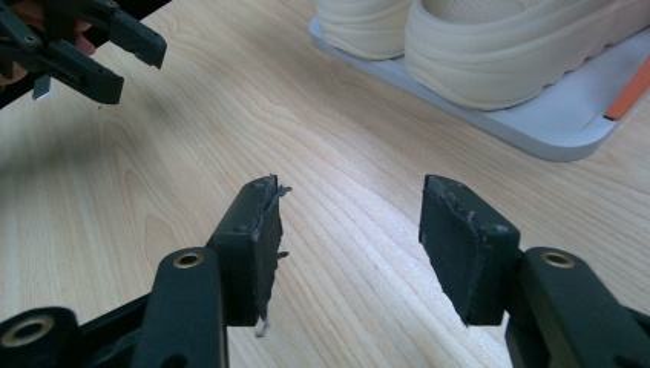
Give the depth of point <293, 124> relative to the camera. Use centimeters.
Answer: 25.2 centimeters.
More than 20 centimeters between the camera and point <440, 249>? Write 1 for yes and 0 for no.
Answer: 0
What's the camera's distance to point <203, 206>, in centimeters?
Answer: 23.1 centimeters.
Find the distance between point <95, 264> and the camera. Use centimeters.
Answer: 22.9 centimeters.
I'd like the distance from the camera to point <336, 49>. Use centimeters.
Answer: 27.6 centimeters.
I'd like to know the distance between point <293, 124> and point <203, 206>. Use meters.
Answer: 0.088 meters.
